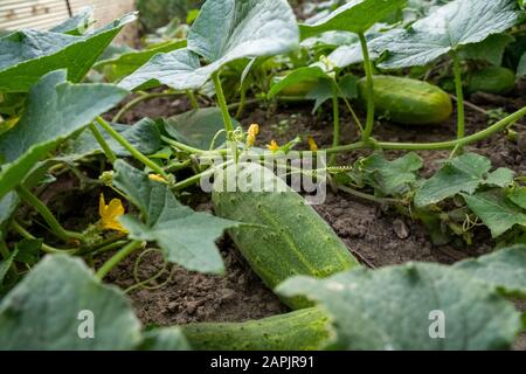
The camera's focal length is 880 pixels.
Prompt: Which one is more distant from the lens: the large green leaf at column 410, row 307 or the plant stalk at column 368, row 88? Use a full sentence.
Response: As for the large green leaf at column 410, row 307 and the plant stalk at column 368, row 88, the farther away is the plant stalk.

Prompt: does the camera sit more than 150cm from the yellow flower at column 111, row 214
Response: Nope.

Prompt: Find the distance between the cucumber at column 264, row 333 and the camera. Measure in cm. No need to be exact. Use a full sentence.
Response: The camera is separated from the cucumber at column 264, row 333 by 68cm.

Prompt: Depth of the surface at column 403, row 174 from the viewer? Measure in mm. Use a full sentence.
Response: The surface at column 403, row 174 is at a depth of 849mm.

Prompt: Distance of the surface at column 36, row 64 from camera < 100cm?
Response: Yep.

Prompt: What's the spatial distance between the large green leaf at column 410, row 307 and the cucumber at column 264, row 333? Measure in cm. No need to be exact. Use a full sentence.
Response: As the crow flies, the large green leaf at column 410, row 307 to the cucumber at column 264, row 333 is 17cm.

